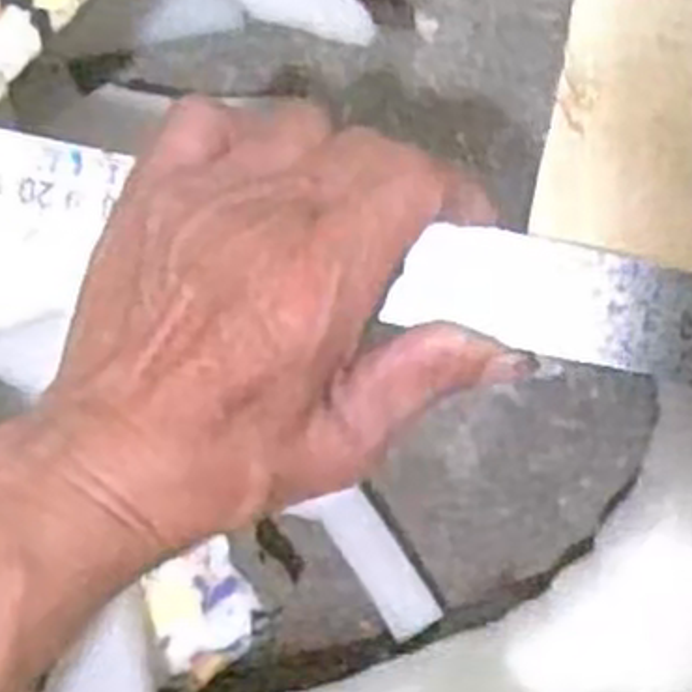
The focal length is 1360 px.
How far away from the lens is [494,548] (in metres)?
0.470

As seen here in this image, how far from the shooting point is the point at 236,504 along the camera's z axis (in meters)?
0.341

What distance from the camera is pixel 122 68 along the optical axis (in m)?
0.486

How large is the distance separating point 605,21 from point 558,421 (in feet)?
0.483

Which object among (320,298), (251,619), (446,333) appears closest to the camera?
(320,298)

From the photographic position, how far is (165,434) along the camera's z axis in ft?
1.092

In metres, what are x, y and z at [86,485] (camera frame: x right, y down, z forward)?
(-0.062, 0.033, 0.330)

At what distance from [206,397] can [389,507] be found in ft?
0.497

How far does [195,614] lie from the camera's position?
0.435 meters

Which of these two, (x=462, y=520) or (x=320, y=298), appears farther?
(x=462, y=520)

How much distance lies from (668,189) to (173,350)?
14.0 cm

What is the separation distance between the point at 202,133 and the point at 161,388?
7.3cm

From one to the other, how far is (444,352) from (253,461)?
58mm

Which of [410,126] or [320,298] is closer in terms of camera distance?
[320,298]

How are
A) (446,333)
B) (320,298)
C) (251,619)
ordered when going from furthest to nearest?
(251,619)
(446,333)
(320,298)

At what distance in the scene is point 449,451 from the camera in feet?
1.538

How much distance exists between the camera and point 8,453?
33.9 cm

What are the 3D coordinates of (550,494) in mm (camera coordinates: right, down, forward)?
(71, 51, 466)

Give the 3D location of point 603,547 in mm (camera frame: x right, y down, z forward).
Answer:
(83, 65, 436)

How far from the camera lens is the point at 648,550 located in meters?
0.424

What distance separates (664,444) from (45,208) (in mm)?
206

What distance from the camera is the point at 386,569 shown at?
0.459 meters

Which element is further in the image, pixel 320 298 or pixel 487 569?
pixel 487 569
